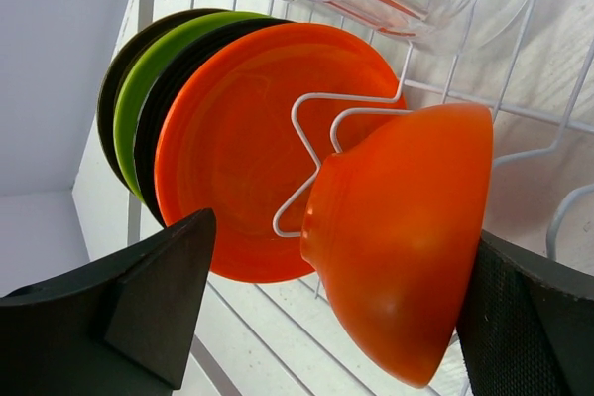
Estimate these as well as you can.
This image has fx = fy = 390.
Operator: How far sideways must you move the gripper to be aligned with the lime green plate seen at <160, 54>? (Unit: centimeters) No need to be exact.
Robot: 9 centimeters left.
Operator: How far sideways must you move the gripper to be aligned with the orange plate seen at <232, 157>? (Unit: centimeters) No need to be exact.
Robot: 5 centimeters left.
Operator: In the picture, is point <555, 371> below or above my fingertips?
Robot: Below.
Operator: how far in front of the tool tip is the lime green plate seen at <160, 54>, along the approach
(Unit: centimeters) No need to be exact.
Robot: 10 centimeters.
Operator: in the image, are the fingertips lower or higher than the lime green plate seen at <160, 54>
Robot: Lower.
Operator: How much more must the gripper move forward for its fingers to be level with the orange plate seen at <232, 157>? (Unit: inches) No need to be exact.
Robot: 2 inches.
